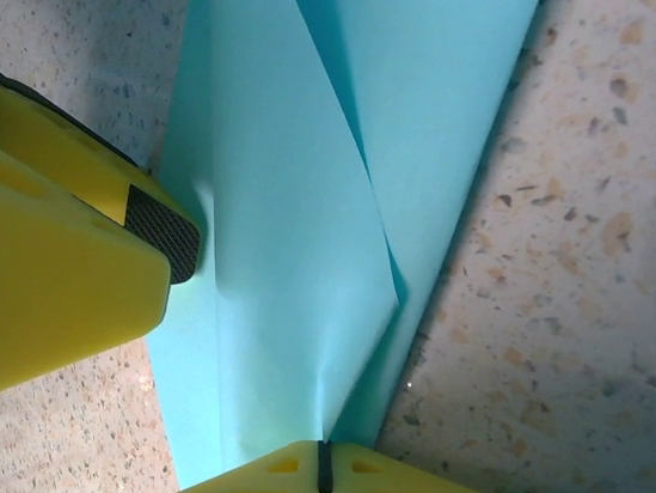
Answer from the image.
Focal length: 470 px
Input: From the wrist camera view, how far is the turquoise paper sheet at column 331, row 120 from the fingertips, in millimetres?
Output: 67 mm
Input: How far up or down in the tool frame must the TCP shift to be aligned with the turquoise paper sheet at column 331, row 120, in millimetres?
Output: up 62 mm
